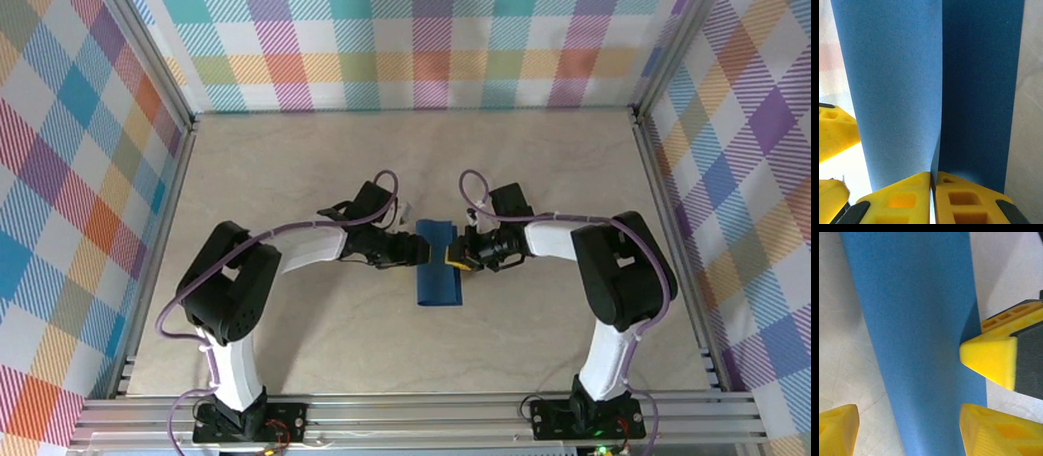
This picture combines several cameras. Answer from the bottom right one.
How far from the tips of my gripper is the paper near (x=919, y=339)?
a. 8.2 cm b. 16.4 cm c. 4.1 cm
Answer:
c.
